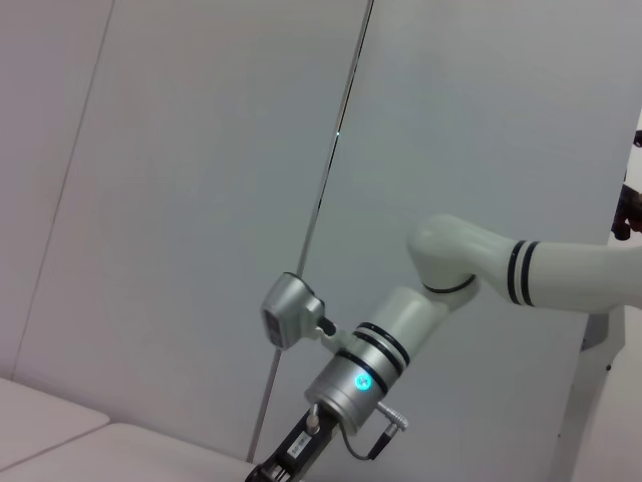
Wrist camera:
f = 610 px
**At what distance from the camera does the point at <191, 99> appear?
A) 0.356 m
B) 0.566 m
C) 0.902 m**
C

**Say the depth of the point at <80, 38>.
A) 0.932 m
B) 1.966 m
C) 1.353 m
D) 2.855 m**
A

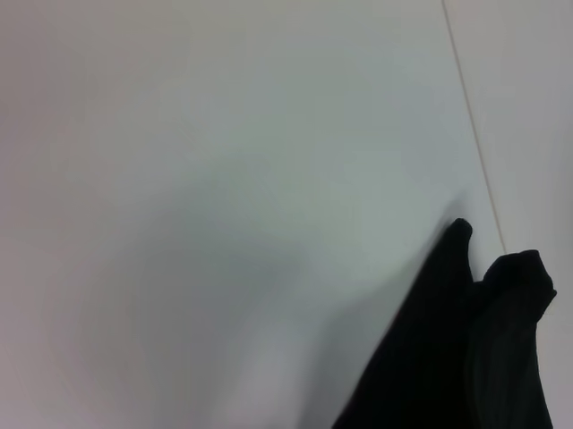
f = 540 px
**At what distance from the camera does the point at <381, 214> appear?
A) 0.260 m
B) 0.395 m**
A

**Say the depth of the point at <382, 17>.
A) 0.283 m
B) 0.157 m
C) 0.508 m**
A

